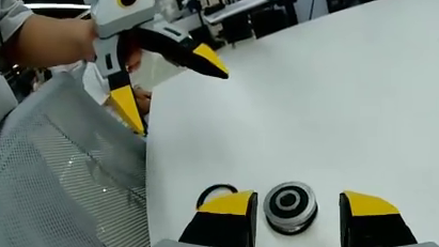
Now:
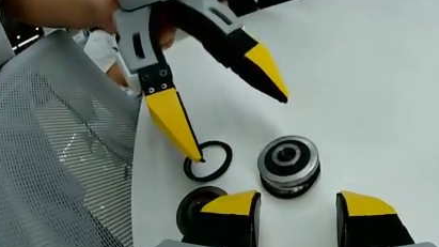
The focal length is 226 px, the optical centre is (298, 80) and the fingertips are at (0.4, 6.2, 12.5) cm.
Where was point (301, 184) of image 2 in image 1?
[302, 223]
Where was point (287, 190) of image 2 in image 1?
[289, 228]
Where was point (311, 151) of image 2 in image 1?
[309, 196]
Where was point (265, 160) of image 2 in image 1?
[269, 204]
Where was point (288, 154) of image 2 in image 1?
[290, 200]
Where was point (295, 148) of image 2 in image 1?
[295, 194]
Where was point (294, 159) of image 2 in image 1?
[294, 204]
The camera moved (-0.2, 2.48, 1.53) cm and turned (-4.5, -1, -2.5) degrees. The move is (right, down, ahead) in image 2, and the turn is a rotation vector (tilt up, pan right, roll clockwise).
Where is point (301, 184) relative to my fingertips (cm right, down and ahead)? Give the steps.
In image 1: (302, 223)
Lens distortion: too large to triangulate
Depth by eye ≈ 13.2 cm
Right of the camera ≈ 0.2 cm
Down from the camera ≈ 6.6 cm
From the fingertips = (right, down, depth) - fingertips = (0.2, 6.6, 13.2) - (0.4, 6.2, 12.5) = (-0.2, 0.4, 0.7) cm
Is that point where the fingertips would close? maybe
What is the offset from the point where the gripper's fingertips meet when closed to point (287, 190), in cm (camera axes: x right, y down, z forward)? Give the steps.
In image 1: (289, 228)
Lens distortion: too large to triangulate
Depth by eye ≈ 13.2 cm
Right of the camera ≈ -0.7 cm
Down from the camera ≈ 7.1 cm
From the fingertips = (right, down, depth) - fingertips = (-0.7, 7.1, 13.2) - (0.4, 6.2, 12.5) = (-1.1, 0.9, 0.7) cm
Is that point where the fingertips would close? maybe
